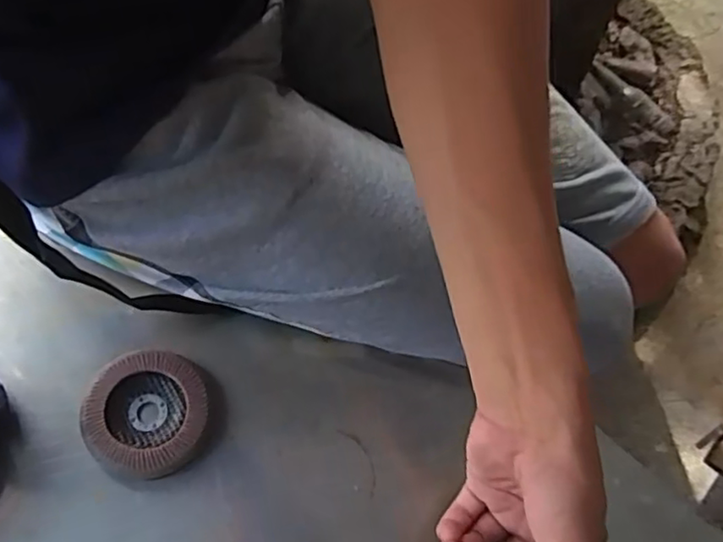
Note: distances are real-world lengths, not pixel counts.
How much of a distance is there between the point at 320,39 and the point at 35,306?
0.286 metres

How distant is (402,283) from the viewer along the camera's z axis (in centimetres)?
39.8

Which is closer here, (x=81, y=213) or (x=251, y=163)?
(x=251, y=163)

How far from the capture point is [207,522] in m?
0.395

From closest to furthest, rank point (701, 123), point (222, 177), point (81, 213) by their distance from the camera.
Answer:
1. point (222, 177)
2. point (81, 213)
3. point (701, 123)

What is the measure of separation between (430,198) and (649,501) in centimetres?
28.7

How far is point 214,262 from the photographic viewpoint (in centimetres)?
40.3

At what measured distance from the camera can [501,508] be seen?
356 mm

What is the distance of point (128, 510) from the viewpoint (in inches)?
15.57

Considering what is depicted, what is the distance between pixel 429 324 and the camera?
411mm

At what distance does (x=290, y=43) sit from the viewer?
445 mm

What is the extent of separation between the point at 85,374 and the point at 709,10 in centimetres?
240.7

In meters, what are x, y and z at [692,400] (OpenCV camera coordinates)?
(0.666, 0.271, 1.334)

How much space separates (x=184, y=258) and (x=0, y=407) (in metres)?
0.174

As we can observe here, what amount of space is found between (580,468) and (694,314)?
50.22 inches

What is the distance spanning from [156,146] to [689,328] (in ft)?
4.374

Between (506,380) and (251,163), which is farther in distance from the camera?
(251,163)

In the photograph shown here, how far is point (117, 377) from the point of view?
432mm

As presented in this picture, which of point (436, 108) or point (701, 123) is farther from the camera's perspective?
point (701, 123)

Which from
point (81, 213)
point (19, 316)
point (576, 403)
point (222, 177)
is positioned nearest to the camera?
point (576, 403)

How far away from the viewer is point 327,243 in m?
0.389

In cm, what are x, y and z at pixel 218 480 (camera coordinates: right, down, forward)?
(-9.9, 14.4, 40.9)

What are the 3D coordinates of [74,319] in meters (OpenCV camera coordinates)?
(-0.221, 0.037, 0.462)
